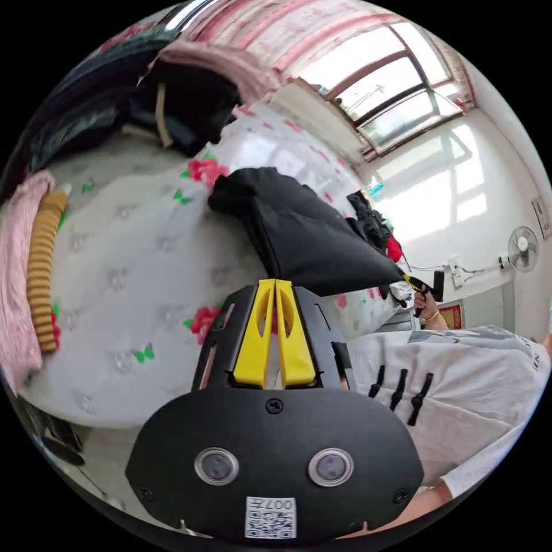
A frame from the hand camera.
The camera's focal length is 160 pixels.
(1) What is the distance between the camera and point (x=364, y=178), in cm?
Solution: 213.9 cm
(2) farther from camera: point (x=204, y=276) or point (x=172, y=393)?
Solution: point (x=204, y=276)
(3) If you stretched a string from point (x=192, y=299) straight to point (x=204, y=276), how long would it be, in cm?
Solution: 5.9 cm
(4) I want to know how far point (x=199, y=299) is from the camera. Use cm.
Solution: 31.1 cm
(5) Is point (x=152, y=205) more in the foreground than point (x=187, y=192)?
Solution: yes
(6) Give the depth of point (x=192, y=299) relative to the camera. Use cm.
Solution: 30.3 cm
